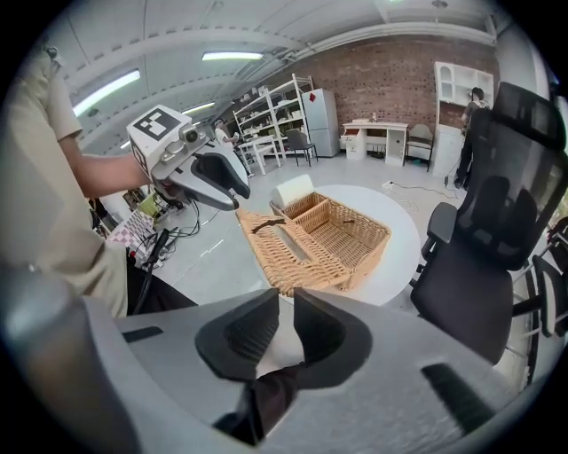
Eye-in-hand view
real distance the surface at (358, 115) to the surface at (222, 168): 360.0 cm
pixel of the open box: (350, 234)
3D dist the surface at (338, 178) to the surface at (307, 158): 133.6 cm
